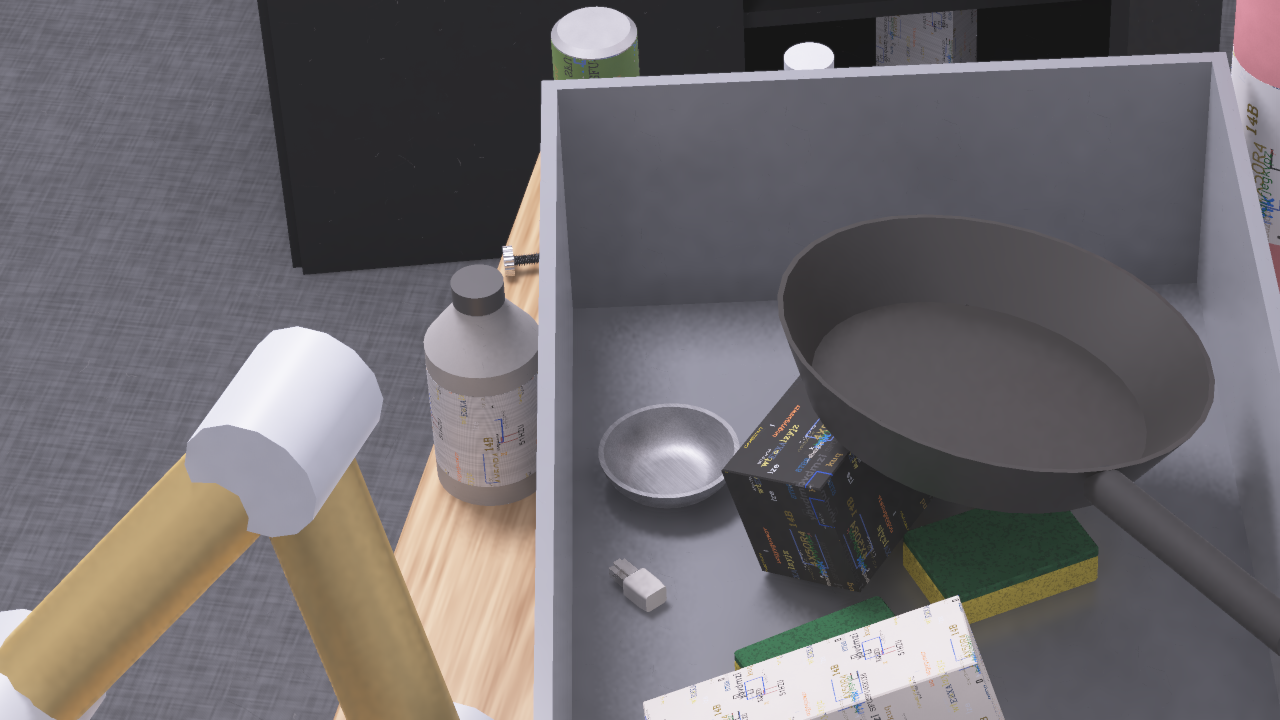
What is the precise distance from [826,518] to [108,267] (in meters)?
1.470

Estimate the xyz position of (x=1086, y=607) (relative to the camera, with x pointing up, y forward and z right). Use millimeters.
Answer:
(-137, 2078, 248)

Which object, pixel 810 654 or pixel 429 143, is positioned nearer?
pixel 810 654

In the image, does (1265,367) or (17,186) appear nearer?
(1265,367)

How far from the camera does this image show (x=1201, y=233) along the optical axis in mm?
2255

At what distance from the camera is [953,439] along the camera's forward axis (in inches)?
78.53

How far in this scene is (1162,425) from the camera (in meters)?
2.022

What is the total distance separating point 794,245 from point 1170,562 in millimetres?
465

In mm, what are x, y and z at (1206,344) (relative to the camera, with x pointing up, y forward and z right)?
(9, 2242, 339)

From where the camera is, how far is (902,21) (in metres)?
3.374

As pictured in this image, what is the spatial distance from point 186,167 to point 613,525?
142.4 centimetres

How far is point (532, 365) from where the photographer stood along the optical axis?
211.7 cm

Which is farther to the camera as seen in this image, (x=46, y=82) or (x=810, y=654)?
(x=46, y=82)

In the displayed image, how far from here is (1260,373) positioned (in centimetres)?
203.6

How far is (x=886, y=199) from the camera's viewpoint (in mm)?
2241

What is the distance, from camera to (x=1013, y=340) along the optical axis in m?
2.086

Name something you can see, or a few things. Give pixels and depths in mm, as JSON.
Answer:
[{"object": "pan", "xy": [1009, 379], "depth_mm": 2052}, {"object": "plug", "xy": [638, 585], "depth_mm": 2087}]

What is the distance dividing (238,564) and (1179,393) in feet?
4.015
